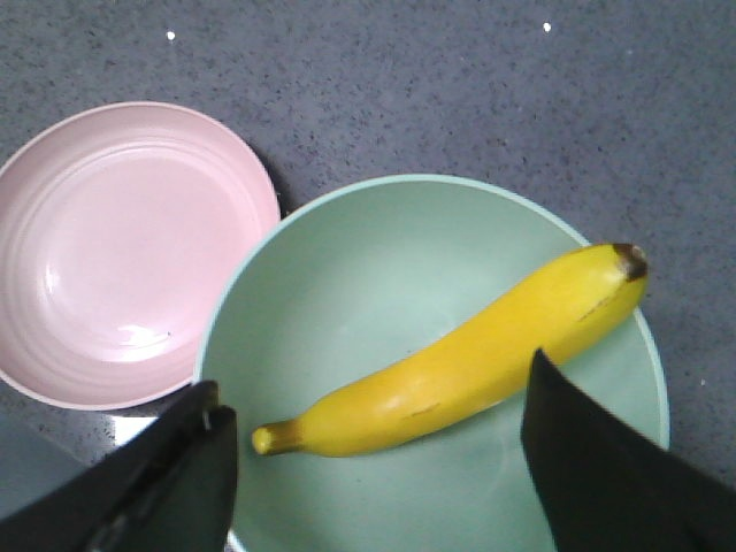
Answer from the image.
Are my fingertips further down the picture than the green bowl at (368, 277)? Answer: Yes.
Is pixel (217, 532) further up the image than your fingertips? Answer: No.
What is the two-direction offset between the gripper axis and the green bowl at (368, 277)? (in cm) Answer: It's 0.2 cm left and 4.9 cm down.
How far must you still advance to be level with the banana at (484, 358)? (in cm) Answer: 13.2 cm along the approach axis.
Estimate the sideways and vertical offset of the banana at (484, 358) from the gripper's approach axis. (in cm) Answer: The gripper should go 5.1 cm right and 6.2 cm down.
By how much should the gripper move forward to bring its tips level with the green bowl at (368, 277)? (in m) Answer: Roughly 0.197 m.
